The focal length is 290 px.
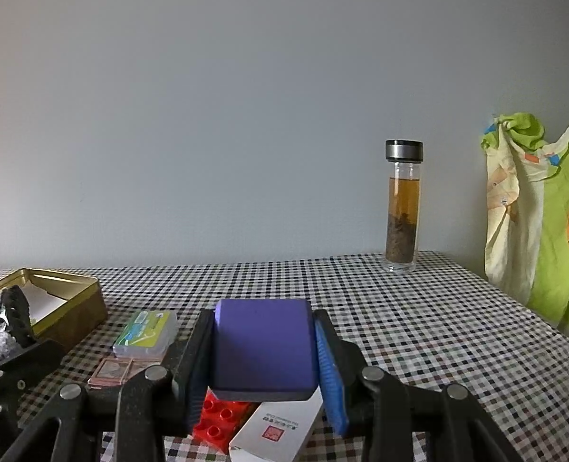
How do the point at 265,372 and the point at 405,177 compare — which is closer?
the point at 265,372

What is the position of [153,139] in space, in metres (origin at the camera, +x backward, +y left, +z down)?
(-0.433, 0.215, -0.155)

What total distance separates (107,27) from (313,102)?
40.3cm

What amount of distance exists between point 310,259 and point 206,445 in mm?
381

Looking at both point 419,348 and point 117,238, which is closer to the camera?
point 419,348

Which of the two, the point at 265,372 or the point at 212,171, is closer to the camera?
the point at 265,372

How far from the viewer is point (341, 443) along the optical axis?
151 mm

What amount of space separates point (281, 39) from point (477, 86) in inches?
15.96

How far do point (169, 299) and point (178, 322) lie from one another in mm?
64

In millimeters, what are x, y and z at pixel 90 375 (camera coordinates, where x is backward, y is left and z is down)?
(-196, 173, 130)

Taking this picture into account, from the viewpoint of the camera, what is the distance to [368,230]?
506 millimetres

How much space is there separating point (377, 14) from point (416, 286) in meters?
0.473

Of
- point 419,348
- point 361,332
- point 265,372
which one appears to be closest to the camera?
point 265,372

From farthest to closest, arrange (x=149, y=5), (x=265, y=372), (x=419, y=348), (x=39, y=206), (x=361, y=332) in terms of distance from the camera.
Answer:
1. (x=39, y=206)
2. (x=149, y=5)
3. (x=361, y=332)
4. (x=419, y=348)
5. (x=265, y=372)

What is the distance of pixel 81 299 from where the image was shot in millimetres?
254

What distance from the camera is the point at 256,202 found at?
1.565 ft

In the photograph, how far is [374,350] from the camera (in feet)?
0.820

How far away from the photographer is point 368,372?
2.89 inches

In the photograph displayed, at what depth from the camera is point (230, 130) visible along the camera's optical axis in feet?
1.454

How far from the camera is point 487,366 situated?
20.1 centimetres

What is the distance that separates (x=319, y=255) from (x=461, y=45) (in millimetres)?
532

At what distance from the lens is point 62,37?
1.105 feet

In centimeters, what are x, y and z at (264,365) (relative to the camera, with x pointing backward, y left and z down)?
(-8.9, 0.6, 4.4)
